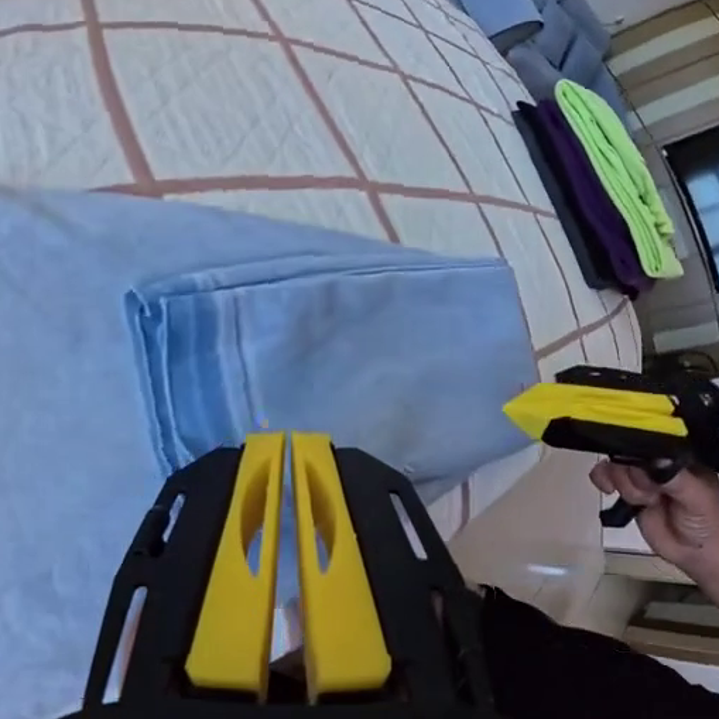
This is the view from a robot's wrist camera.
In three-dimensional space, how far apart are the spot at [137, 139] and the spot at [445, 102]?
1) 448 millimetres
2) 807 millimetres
1

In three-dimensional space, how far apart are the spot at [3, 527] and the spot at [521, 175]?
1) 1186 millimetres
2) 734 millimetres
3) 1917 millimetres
2

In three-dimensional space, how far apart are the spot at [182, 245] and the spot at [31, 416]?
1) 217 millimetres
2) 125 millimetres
2

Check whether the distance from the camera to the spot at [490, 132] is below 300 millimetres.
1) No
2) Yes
1

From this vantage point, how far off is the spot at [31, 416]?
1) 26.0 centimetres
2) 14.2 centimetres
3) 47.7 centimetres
2

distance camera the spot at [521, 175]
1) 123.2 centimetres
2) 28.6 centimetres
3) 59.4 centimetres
3

